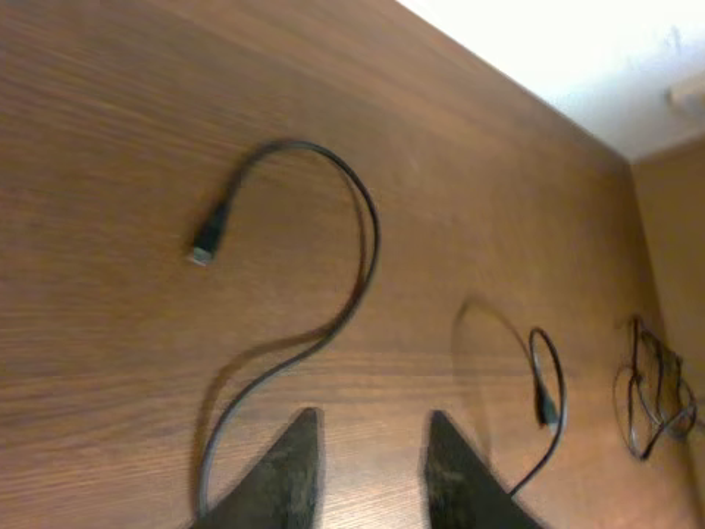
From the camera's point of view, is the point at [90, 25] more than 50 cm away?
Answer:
no
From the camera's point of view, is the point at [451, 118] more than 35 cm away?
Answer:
yes
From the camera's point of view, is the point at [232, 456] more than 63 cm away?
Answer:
no
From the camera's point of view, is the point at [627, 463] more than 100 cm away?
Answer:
no
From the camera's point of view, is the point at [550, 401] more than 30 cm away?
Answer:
yes
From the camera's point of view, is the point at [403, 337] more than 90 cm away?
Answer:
no
